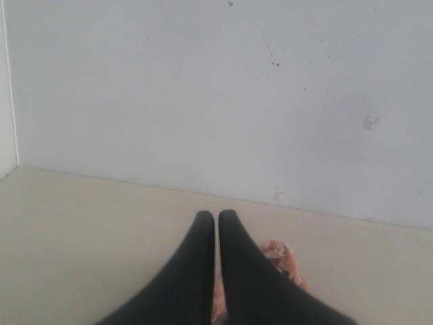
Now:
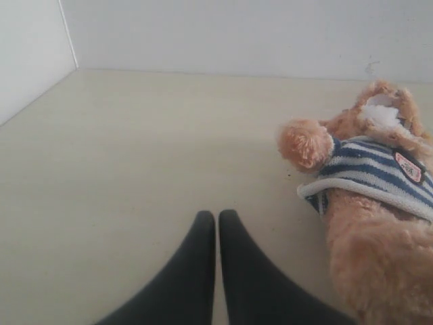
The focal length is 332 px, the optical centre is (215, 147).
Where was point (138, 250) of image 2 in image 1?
out of view
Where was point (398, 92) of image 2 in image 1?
[284, 250]
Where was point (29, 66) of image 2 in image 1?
out of view
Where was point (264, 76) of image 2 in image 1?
[194, 191]
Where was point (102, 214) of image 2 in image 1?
out of view
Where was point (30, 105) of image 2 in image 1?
out of view
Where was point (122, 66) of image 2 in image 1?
[64, 167]
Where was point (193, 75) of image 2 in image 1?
[130, 183]
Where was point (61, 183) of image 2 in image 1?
out of view
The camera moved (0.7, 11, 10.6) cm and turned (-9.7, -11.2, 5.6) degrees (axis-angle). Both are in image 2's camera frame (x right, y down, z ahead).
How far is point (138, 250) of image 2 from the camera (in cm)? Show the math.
Same point in image 1: out of view, so can't triangulate
Depth by eye ≈ 33.1 cm
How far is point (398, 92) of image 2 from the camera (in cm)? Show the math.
Same point in image 1: (284, 250)
Lens distortion: small
Corrected for the turn = (284, 250) rotated by (9.7, 11.2, -5.6) degrees = (359, 185)
Parallax in y = 185 - 92 = 93 px
Pixels from centre = 185 - 147 = 38 px
Depth = (focal length × move down - pixels from centre × move ahead) / parallax = (332 × 11 - 38 × 10.6) / 93 = (3652 - 402.8) / 93 = 3249.2 / 93 = 34.9 cm
